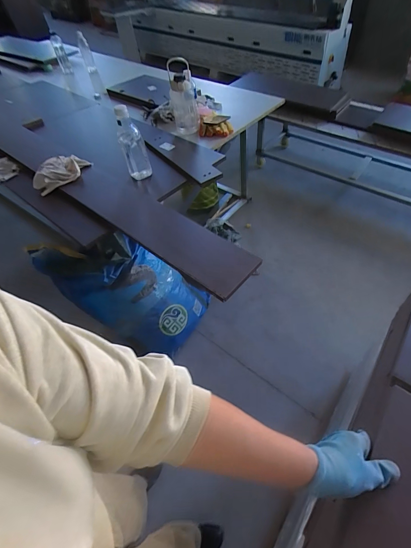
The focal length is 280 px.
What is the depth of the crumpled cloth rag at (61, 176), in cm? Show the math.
Opposite edges: (34, 188), (87, 161)
Physical size ≈ 22.5 cm
Size in the image = √((87 - 34)² + (188 - 161)²) = 59 px
Depth = focal length × physical size / size in the image = 280 × 22.5 / 59 = 106.8 cm
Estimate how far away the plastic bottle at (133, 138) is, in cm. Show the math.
Opposite edges: (118, 104), (144, 179)
Physical size ≈ 28.7 cm
Size in the image = √((144 - 118)² + (179 - 104)²) = 79 px
Depth = focal length × physical size / size in the image = 280 × 28.7 / 79 = 101.7 cm
